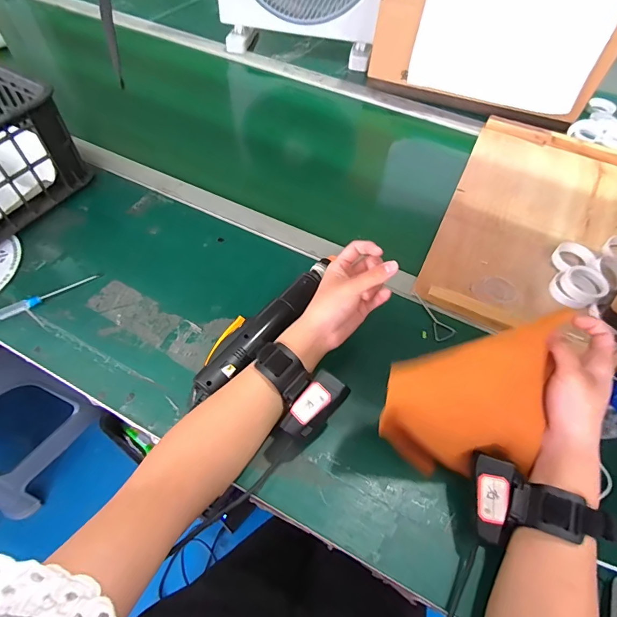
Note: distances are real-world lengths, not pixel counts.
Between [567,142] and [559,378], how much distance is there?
597 mm

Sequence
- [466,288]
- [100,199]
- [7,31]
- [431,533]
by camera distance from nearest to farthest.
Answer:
1. [431,533]
2. [466,288]
3. [100,199]
4. [7,31]

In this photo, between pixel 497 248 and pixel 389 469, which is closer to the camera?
pixel 389 469

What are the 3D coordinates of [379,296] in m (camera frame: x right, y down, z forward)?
(0.074, -0.012, 0.394)

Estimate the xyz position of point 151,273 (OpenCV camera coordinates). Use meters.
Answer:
(-0.217, -0.049, 0.522)

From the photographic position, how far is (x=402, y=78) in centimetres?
77.6

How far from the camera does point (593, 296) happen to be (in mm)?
495

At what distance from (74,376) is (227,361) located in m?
0.179

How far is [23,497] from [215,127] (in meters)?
1.131

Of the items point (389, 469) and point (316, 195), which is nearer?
point (389, 469)

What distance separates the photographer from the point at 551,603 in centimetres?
28.4

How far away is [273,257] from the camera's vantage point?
535 millimetres

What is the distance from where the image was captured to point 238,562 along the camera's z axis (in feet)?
1.561

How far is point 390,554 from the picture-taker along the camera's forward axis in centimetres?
35.0

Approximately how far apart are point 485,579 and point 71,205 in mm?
694

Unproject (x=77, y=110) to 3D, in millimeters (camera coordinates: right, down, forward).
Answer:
(-842, -720, 1375)

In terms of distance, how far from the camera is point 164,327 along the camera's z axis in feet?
1.547

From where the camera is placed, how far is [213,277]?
52.2cm

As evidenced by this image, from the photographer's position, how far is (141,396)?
422 mm

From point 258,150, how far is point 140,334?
34.57 inches

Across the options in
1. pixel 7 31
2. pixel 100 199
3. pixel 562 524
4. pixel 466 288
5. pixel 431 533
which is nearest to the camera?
pixel 562 524

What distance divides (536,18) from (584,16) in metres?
0.068
